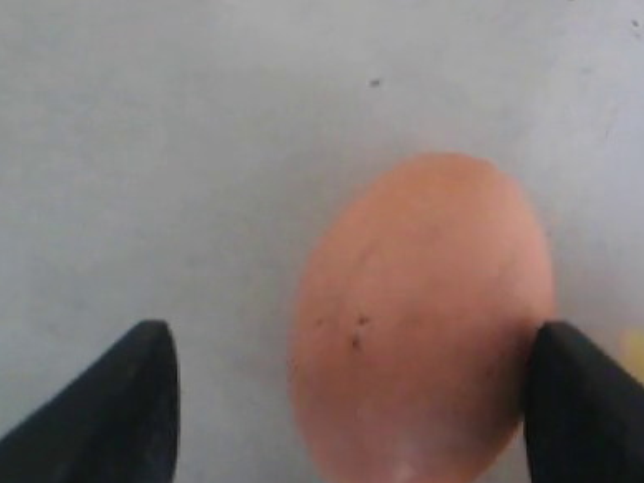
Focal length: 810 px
1. Estimate the camera's range to the single egg seen at 418,329. Measure in centimetres. A rough figure will do.
12
2. What's the camera depth reading for the point at 149,202? Measure in centimetres. A rough figure will do.
16
3. What is the distance between the camera and the point at 525,290? Measure in centimetres. A rough figure will do.
12
4. In this picture, how far from the camera is the point at 58,290? Measure in centimetres. A rough figure will do.
16
